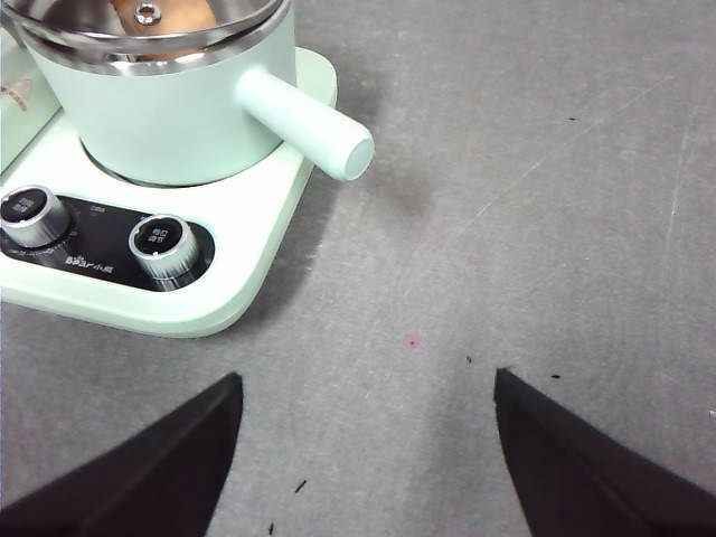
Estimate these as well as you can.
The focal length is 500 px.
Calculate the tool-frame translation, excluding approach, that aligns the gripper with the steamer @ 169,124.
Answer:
0.11m to the left and 0.04m up.
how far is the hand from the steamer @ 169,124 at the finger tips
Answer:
0.23m.
